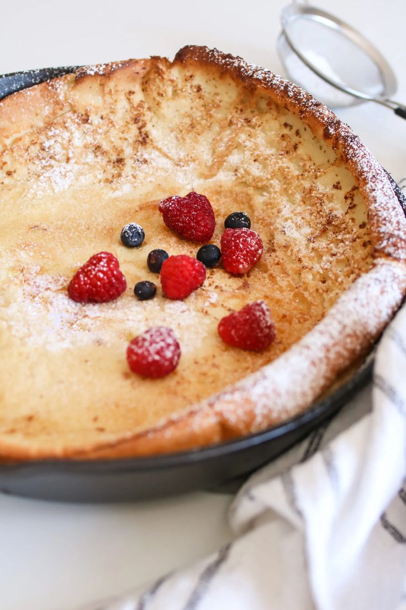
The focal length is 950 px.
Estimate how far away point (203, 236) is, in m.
0.380
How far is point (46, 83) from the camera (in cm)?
40.8
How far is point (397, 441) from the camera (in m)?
0.292
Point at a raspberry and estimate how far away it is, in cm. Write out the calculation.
Pixel: (98, 280)
Edge pixels: (69, 296), (119, 267)
Size in pixels = √((119 − 69)² + (296 − 267)²) = 58 px
Actual size ≈ 2.1 cm
Distance from the camera = focal length × actual size ÷ size in pixels = 950 × 2.1 ÷ 58 = 34.4 cm
